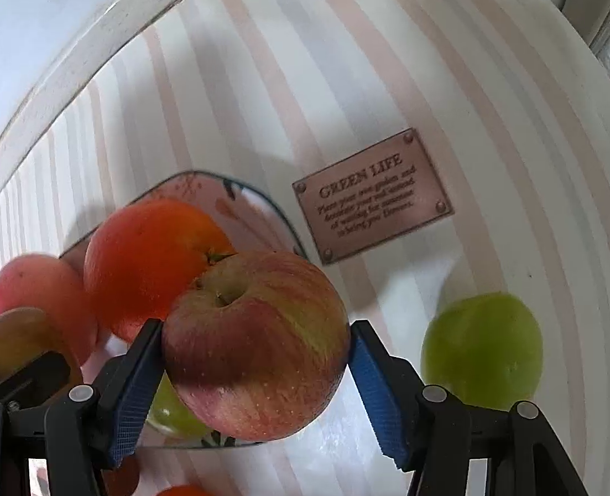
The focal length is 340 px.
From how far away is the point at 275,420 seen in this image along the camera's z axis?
0.279 feet

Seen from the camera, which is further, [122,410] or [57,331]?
[57,331]

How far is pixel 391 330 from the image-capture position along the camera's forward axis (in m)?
0.167

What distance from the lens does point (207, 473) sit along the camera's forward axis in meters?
0.202

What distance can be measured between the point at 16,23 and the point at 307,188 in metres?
0.284

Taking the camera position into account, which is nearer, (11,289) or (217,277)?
(217,277)

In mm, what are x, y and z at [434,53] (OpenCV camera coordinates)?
(76, -106, 160)

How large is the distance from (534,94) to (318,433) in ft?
0.732

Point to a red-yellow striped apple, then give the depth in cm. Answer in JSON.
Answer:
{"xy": [254, 343], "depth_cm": 8.3}

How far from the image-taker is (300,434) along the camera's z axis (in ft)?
0.593

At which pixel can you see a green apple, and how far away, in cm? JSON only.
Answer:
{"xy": [480, 351], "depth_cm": 11.0}

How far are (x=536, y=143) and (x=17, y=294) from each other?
0.316 m

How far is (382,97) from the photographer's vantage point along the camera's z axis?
17.0 cm

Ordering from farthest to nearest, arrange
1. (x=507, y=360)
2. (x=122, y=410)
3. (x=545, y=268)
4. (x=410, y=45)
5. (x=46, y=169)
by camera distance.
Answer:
(x=46, y=169), (x=410, y=45), (x=545, y=268), (x=507, y=360), (x=122, y=410)

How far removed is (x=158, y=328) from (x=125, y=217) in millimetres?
66

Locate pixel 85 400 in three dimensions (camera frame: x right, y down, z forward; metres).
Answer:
(-0.048, 0.036, 0.061)

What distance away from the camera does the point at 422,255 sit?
0.163 metres

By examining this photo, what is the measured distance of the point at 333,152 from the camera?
180 millimetres

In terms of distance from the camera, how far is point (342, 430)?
0.173m
